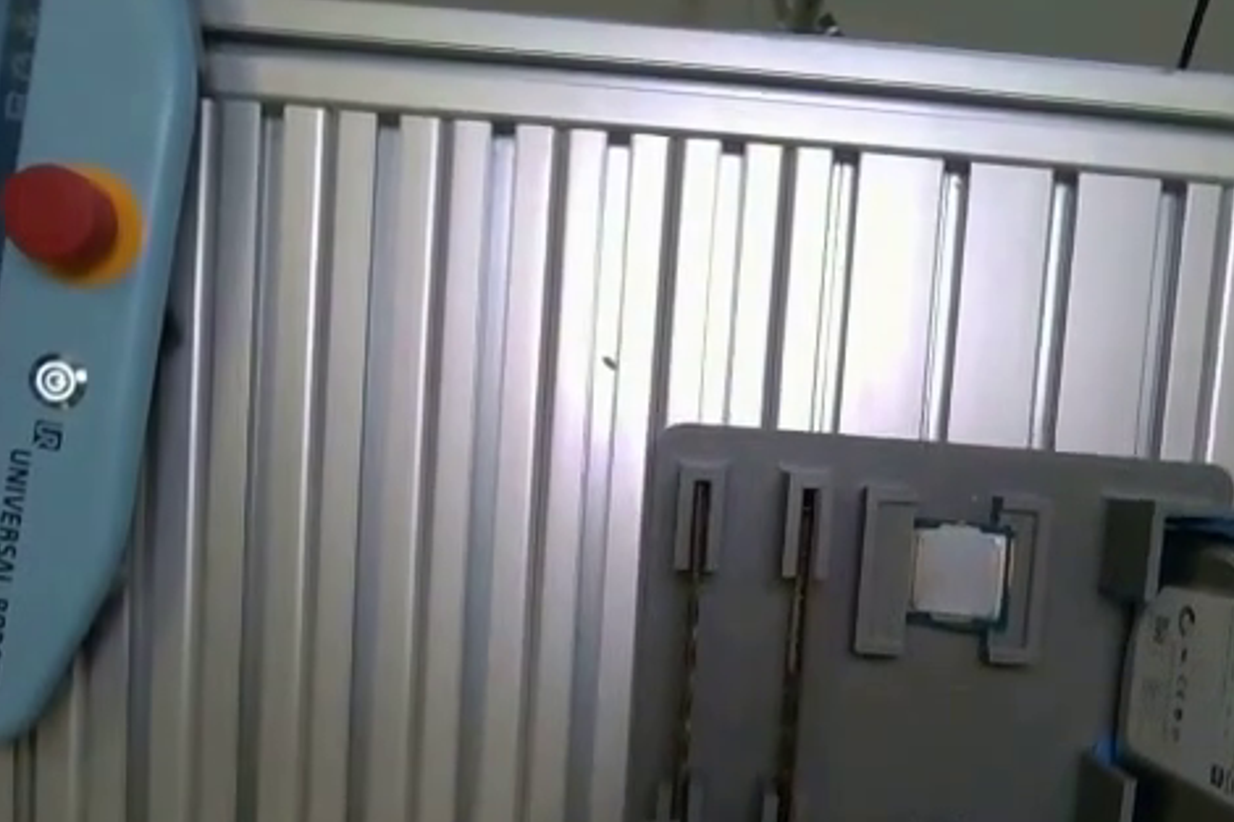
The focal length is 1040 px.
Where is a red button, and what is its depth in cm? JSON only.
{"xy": [56, 214], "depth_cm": 30.4}
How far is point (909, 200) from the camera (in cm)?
36.3
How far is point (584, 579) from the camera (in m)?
0.371
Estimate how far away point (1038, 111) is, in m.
0.363
